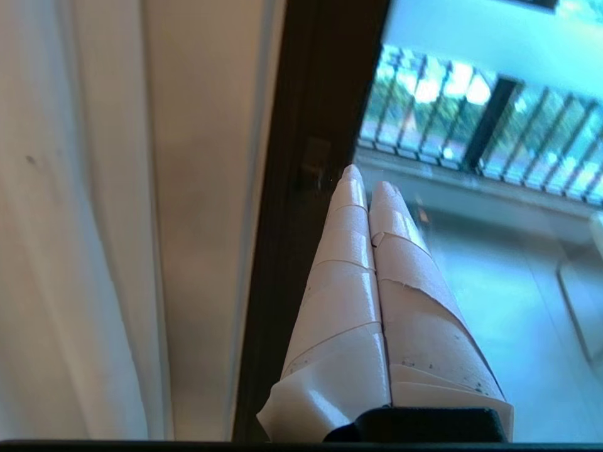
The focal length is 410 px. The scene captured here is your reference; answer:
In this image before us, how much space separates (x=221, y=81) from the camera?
438 millimetres

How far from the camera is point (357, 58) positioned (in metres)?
0.438

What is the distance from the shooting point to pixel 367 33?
1.397ft

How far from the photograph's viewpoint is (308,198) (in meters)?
0.536

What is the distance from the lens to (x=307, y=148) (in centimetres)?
49.5

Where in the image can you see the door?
(313, 93)

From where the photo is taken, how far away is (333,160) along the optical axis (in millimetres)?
506

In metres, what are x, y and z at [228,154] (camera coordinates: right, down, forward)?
(-0.084, -0.084, 0.489)

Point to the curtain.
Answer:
[24,220]

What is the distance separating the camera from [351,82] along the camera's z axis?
0.453 m

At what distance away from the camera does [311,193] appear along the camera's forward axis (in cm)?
53.1
